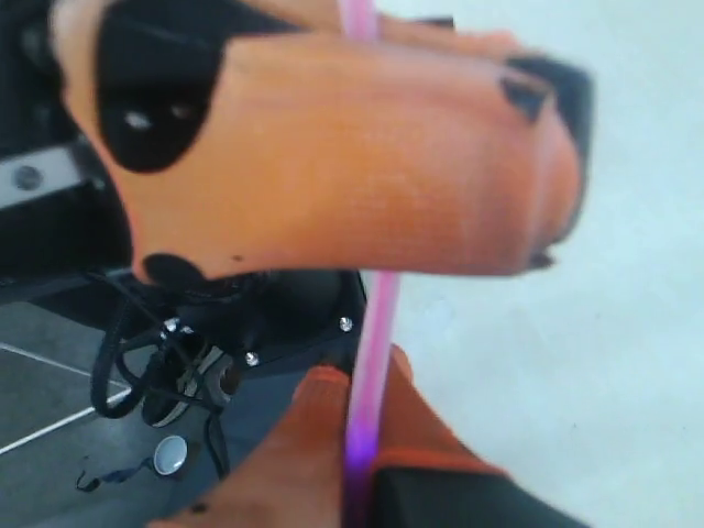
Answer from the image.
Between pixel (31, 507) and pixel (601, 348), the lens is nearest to pixel (601, 348).
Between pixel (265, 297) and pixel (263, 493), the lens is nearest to pixel (263, 493).
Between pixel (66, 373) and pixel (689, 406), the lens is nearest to pixel (689, 406).
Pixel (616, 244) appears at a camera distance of 37.5 cm.
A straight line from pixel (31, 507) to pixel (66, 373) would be 38.7 cm long.
